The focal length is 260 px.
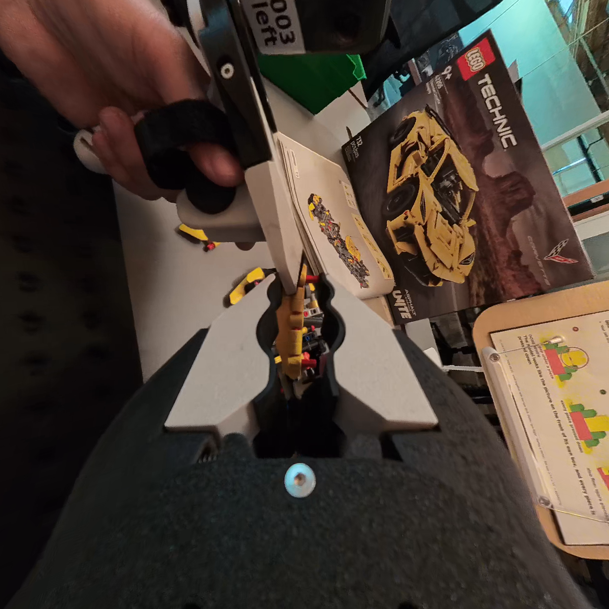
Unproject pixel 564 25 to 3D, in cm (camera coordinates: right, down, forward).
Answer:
(305.1, -327.5, 300.3)

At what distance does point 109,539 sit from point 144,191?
0.172 meters

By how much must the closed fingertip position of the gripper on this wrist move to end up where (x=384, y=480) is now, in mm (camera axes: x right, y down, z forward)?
(16, 49, -103)

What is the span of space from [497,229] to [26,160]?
0.499 meters

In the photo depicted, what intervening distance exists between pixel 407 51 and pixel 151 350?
4.597 ft

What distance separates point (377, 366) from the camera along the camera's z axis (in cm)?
7.9

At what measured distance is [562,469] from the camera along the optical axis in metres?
0.347

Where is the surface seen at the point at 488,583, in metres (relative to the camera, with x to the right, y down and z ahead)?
(0.027, 0.042, 0.038)

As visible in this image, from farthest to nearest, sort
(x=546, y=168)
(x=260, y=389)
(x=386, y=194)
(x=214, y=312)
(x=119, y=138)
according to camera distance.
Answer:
1. (x=386, y=194)
2. (x=546, y=168)
3. (x=214, y=312)
4. (x=119, y=138)
5. (x=260, y=389)

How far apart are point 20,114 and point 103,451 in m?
0.205

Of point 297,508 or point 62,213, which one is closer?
point 297,508

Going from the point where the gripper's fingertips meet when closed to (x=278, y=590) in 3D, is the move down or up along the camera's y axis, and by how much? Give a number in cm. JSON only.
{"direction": "down", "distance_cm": 5.7}

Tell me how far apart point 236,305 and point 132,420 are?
0.055 meters

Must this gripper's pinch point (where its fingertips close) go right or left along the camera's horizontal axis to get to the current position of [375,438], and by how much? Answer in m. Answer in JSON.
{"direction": "right", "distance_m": 0.017}

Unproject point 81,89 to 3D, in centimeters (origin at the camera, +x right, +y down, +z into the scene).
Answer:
(-12.0, -11.6, 13.8)

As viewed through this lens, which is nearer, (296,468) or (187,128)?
(296,468)

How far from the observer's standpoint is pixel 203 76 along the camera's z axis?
4.92 inches

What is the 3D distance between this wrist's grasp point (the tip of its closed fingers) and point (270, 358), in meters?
0.078

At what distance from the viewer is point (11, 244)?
129mm

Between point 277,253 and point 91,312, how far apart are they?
0.115 m

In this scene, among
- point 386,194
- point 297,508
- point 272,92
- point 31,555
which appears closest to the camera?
point 297,508

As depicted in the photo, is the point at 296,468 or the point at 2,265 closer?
the point at 296,468

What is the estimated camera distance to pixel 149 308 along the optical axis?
19.0cm

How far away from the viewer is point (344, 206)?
18.33 inches

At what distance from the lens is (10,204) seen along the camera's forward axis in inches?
5.26

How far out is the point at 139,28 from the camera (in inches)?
4.56

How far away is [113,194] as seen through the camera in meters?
0.178
